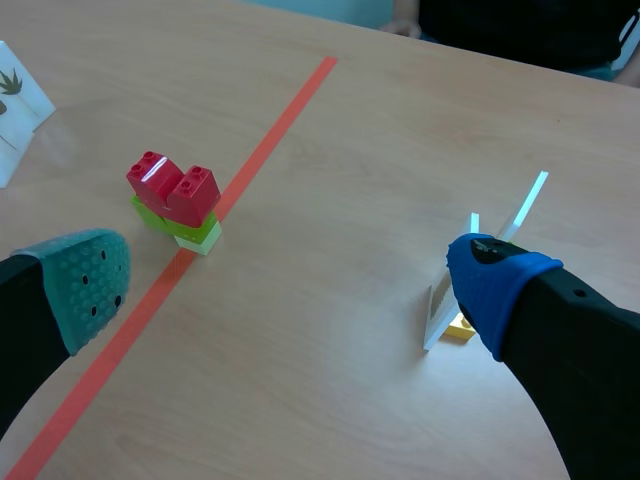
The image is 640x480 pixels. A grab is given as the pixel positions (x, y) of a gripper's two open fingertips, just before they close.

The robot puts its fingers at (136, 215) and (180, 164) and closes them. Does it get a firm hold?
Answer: Yes

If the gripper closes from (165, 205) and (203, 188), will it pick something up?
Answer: No

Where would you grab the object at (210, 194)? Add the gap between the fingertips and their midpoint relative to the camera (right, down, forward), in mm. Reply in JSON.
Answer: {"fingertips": [[127, 196], [226, 193]], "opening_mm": 87, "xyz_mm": [-130, -38, 341]}

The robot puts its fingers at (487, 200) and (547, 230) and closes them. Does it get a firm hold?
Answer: Yes

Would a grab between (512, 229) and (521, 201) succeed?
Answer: No

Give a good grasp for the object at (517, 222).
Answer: [[498, 210], [531, 227]]

